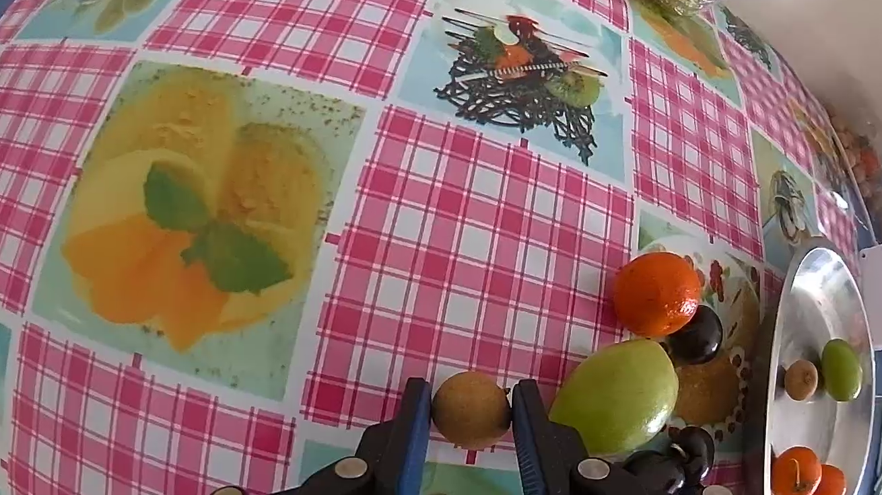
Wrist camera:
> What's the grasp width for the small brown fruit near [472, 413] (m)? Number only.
0.025
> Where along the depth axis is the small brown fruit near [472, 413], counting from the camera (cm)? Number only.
11.7
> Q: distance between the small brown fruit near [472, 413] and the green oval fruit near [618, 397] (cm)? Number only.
5.0
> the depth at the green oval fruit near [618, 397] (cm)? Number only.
12.7
